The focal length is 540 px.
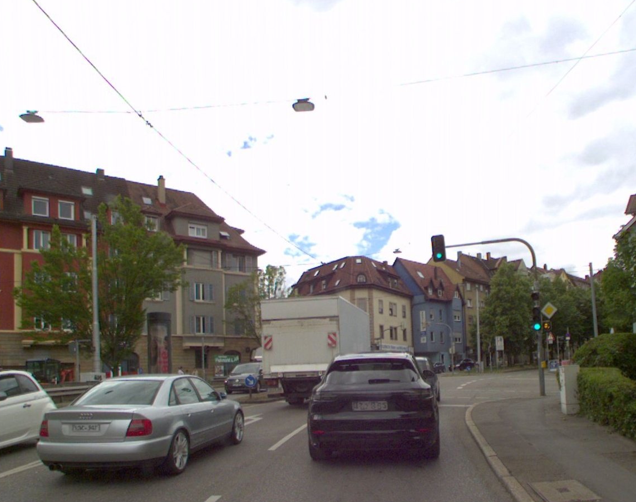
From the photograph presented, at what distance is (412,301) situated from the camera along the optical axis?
77.2 meters

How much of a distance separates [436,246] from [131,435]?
1691cm

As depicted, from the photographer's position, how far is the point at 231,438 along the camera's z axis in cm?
944

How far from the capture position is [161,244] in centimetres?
2882

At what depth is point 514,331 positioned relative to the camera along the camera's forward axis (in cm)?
6042

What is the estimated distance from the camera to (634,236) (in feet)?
52.7

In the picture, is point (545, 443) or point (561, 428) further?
point (561, 428)

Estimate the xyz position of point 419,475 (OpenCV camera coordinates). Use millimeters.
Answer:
(1339, 2881, 6608)

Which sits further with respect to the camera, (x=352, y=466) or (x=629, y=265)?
(x=629, y=265)

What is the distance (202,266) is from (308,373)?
4035 cm

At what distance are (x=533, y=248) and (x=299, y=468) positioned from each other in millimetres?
14288

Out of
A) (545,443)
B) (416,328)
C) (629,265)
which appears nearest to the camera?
(545,443)

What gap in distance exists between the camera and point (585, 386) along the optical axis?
8.98m

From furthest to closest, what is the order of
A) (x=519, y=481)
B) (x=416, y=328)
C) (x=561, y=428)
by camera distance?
(x=416, y=328) > (x=561, y=428) > (x=519, y=481)

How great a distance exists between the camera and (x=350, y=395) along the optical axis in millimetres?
7357

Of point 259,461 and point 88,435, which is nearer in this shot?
point 88,435

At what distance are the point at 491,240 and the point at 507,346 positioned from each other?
149 feet

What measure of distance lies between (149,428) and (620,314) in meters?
13.7

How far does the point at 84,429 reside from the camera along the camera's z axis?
6.56 metres

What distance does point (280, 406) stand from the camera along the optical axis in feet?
58.6

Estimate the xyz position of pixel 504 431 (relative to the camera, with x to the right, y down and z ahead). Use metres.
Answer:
(3.45, 3.23, 9.29)

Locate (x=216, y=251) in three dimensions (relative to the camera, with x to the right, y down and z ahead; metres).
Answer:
(-10.09, 0.28, 56.02)

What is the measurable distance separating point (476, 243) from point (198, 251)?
39.0m
